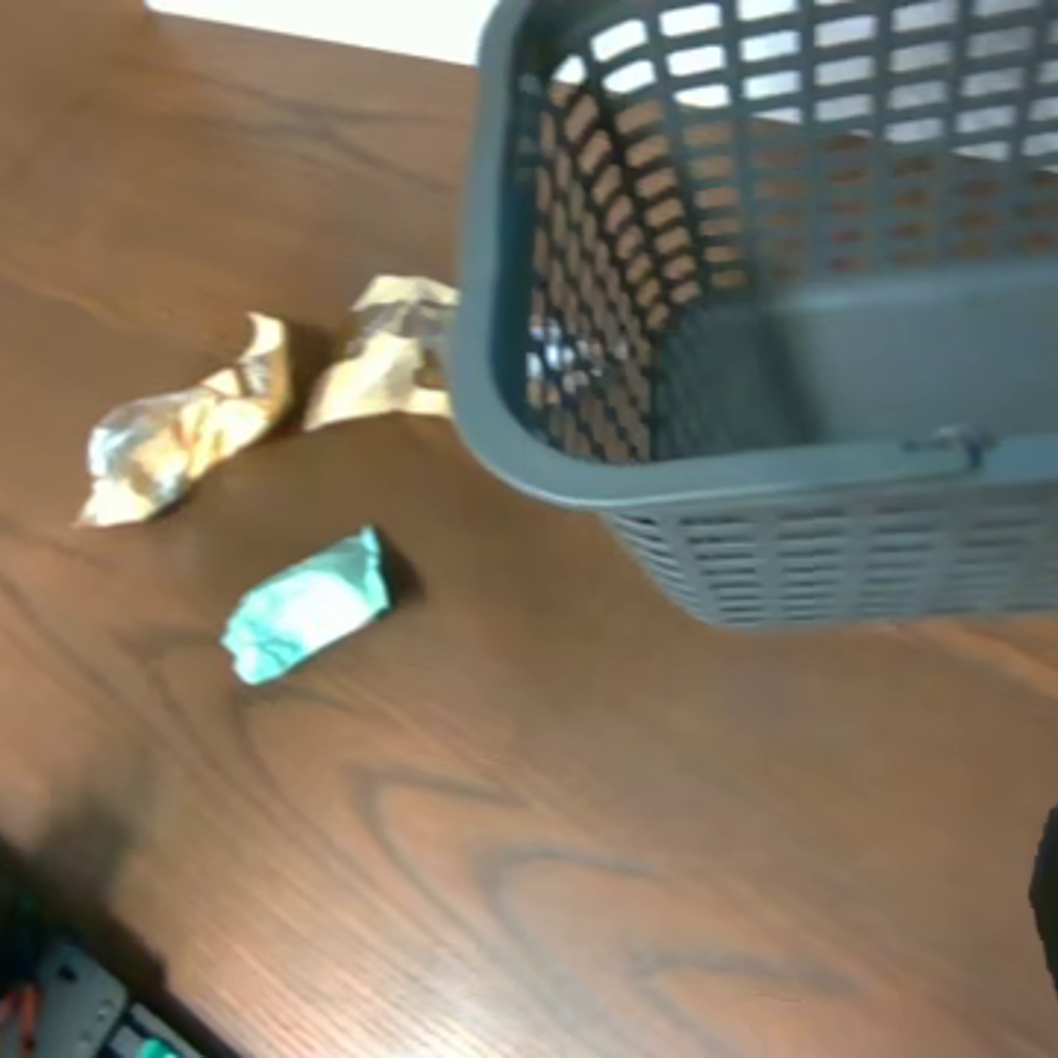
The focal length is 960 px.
Question: Tell me whether the teal packet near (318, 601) needs to go down or up in the image to reach the tan wrapper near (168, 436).
Answer: up

Question: hey, quick one: which side does the teal packet need to scoot toward to be centred horizontally in the picture?
Answer: right

Question: Compared with 100 mm, is the teal packet wider?
Answer: No

Question: what sideways direction should the tan wrapper move in to be centred in the image horizontally?
Answer: right

